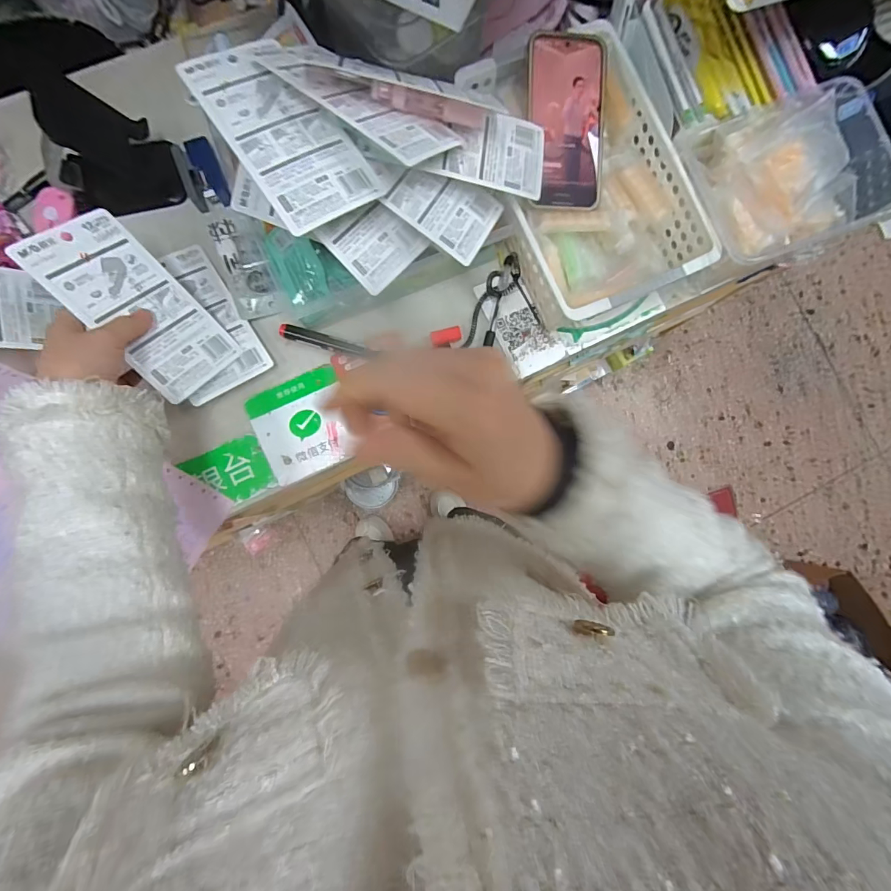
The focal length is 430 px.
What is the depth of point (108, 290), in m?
0.38
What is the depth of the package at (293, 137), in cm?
33.7
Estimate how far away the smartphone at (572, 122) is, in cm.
42.2
